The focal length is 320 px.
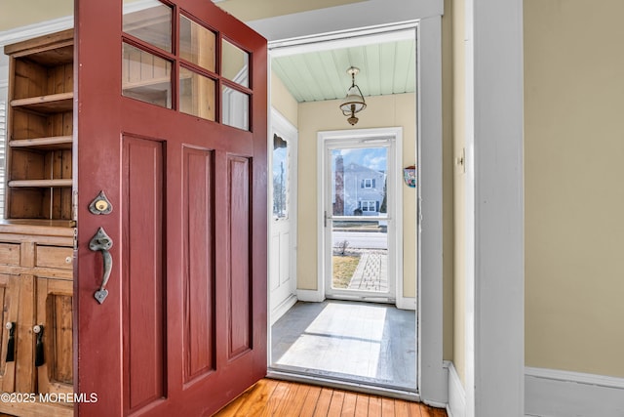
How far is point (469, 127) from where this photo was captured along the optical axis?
4.05 ft

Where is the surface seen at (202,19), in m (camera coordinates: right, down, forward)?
(-0.52, -0.89, 1.51)

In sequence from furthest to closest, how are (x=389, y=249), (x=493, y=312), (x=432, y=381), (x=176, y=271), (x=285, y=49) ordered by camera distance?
(x=389, y=249)
(x=285, y=49)
(x=432, y=381)
(x=176, y=271)
(x=493, y=312)

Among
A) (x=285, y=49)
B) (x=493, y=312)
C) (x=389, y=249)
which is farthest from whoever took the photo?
(x=389, y=249)

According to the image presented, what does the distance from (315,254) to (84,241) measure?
2.92 meters

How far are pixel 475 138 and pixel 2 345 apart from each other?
91.4 inches

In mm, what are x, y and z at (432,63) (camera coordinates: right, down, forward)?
(620, -744, 1649)

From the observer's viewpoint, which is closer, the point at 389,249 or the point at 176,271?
the point at 176,271

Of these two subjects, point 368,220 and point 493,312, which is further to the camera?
point 368,220

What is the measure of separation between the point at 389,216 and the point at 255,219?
236cm

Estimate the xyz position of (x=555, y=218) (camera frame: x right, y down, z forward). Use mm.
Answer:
(1043, 42, 1372)

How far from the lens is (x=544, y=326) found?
138 centimetres

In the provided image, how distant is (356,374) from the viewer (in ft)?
6.53

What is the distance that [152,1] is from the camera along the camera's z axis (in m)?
1.37

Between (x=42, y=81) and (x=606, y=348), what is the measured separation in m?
3.46

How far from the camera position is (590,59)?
133 centimetres

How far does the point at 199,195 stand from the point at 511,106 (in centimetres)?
132

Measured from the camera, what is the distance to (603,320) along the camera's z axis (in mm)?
1328

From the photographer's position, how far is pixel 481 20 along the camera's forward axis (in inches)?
46.0

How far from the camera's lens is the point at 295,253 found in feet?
12.8

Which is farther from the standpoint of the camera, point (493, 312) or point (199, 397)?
point (199, 397)

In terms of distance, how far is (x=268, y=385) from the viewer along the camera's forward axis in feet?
6.07

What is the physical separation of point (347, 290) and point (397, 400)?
7.13 feet
